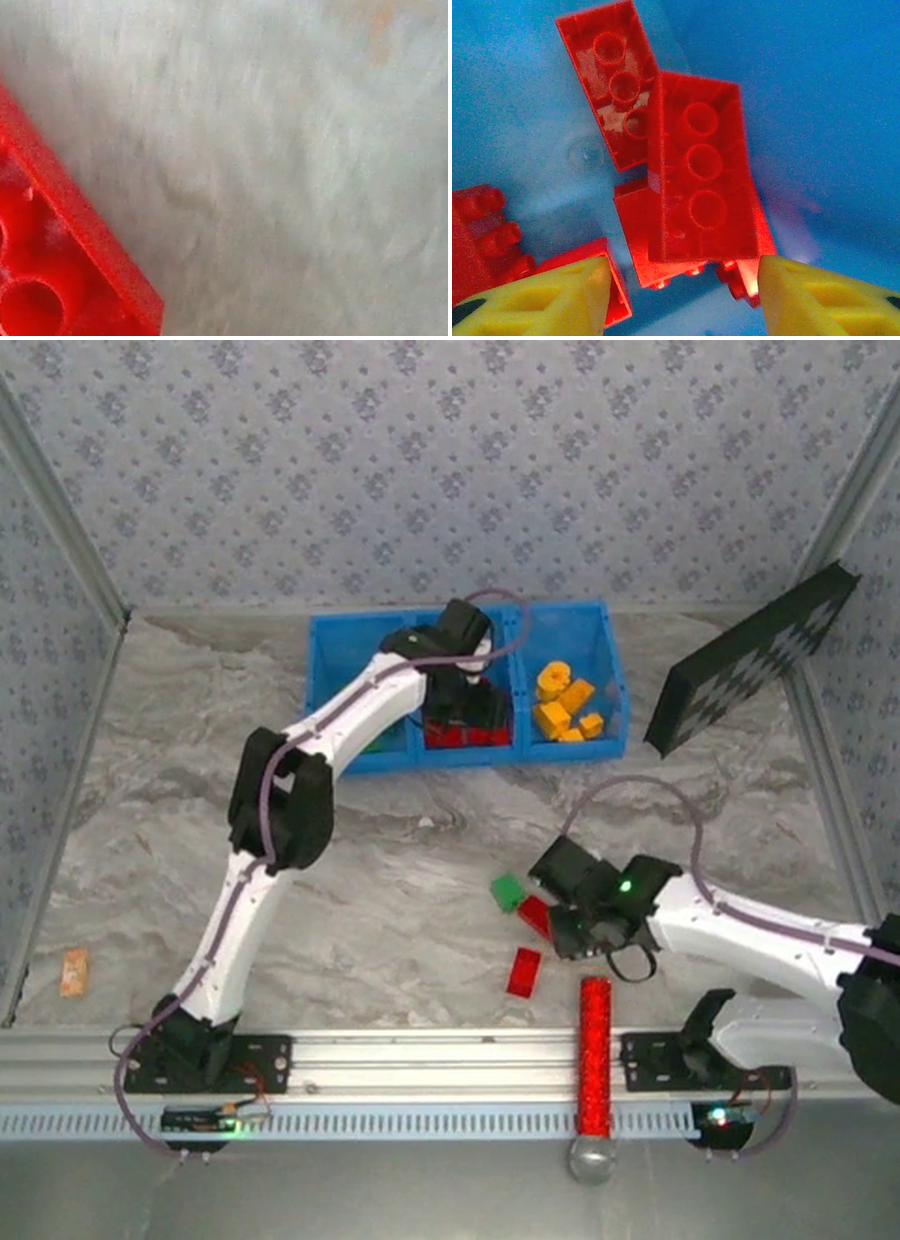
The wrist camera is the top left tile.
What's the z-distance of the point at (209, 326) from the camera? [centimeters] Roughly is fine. 12 centimeters.
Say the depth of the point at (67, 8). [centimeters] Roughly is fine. 11 centimeters.
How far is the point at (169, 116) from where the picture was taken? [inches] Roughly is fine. 4 inches.
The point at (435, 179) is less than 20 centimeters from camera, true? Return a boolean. True
